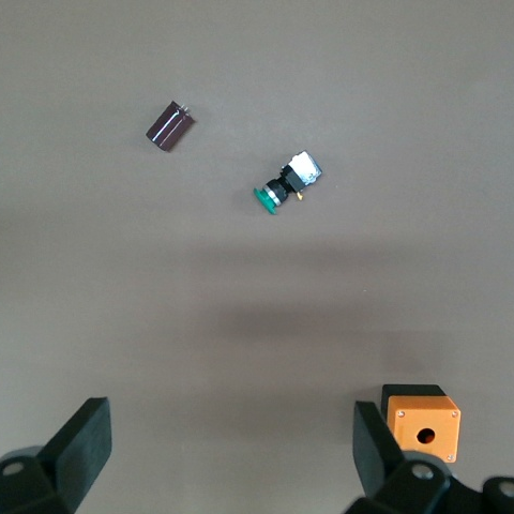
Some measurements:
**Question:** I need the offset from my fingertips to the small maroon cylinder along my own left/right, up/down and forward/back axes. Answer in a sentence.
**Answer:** In the tool frame, the small maroon cylinder is offset from the fingertips by 85 mm left, 180 mm up and 331 mm forward.

